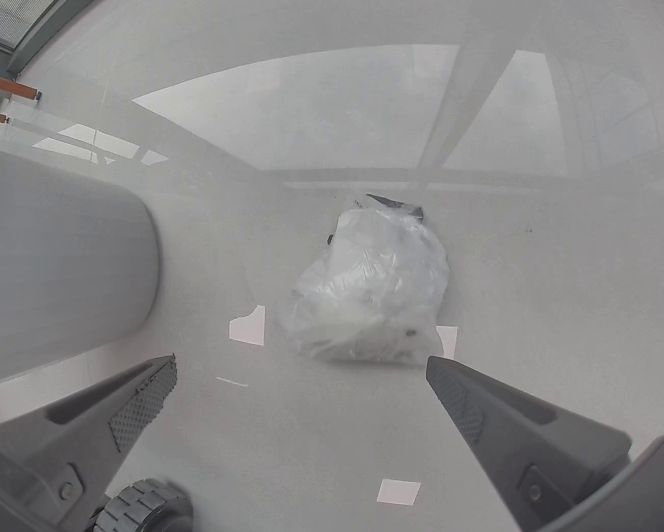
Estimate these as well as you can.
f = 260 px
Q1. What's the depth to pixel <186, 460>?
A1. roughly 9.2 inches

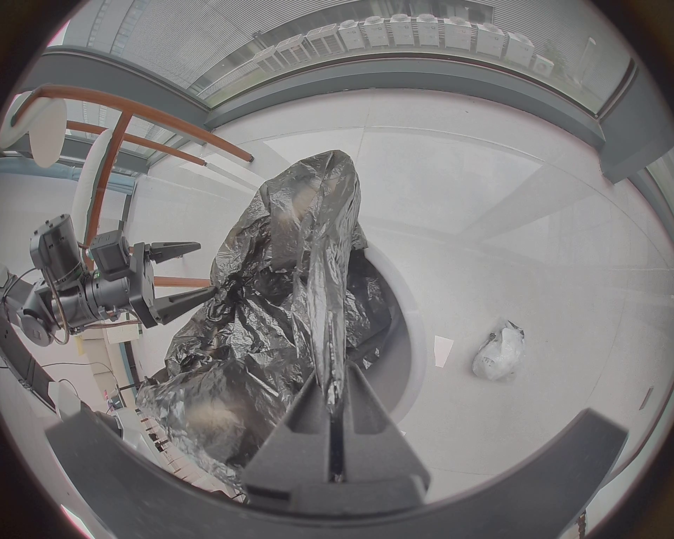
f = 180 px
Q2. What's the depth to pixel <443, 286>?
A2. roughly 11.8 inches

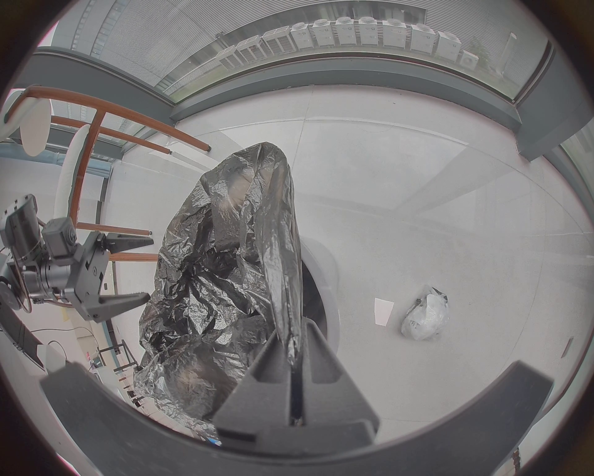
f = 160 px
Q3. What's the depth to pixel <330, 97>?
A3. roughly 13.3 inches

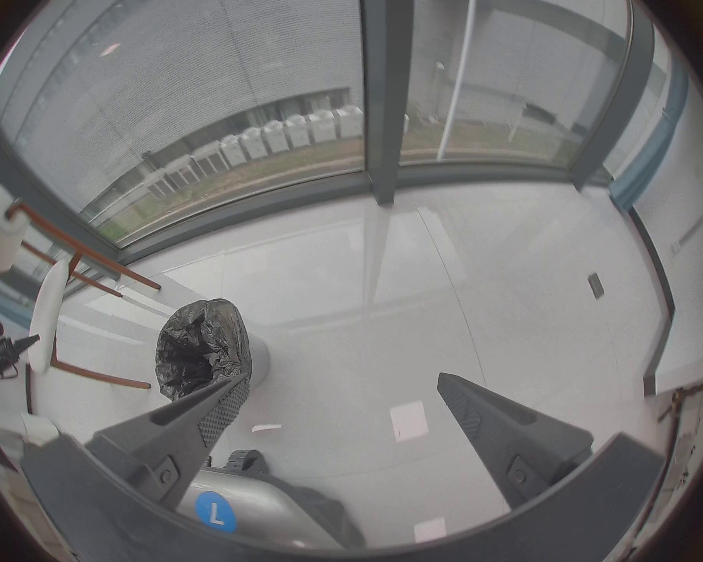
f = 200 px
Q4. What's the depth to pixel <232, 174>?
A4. roughly 24.7 inches

